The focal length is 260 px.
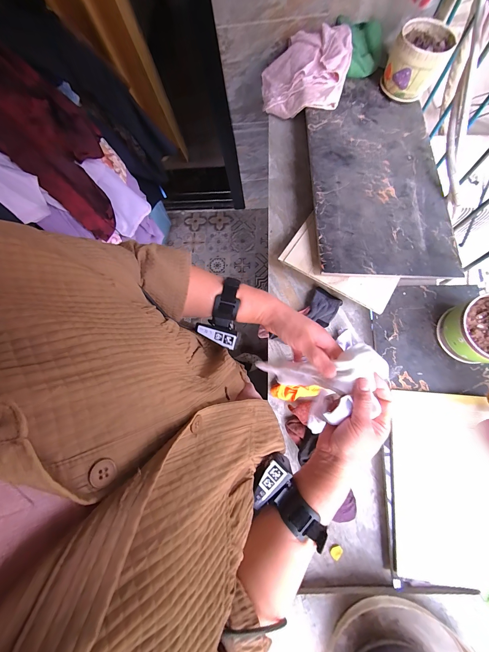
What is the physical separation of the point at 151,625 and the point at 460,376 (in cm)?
64.9

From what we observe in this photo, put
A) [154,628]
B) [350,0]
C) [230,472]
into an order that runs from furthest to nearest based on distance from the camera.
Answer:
[350,0]
[230,472]
[154,628]

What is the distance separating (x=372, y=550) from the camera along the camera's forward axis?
51.4 cm

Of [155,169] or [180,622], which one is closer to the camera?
[180,622]

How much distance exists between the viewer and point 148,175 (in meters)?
1.006

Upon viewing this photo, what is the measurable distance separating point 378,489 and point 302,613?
27.7cm

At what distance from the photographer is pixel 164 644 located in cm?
14.4

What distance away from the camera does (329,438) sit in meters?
0.341

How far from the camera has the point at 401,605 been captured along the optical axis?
46.7cm

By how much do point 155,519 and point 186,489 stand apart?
0.027m

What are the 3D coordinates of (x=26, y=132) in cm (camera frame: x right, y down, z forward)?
(-48.5, -43.1, 57.5)

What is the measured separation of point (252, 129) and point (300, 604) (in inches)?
57.72

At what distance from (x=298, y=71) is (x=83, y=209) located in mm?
714

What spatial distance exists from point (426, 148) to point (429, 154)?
0.060ft

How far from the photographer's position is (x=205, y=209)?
1.547m

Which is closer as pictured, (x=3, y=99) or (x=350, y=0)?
(x=3, y=99)

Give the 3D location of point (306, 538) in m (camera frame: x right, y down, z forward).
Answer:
(0.073, 0.248, 0.301)

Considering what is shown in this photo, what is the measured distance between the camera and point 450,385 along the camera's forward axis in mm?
543

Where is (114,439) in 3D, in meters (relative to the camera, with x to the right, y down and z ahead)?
(-0.083, 0.073, 0.166)

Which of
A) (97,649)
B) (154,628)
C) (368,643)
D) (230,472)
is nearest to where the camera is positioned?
(97,649)

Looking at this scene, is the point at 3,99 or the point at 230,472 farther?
the point at 3,99

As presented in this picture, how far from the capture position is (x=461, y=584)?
18.53 inches

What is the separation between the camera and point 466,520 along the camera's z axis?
50.2 centimetres
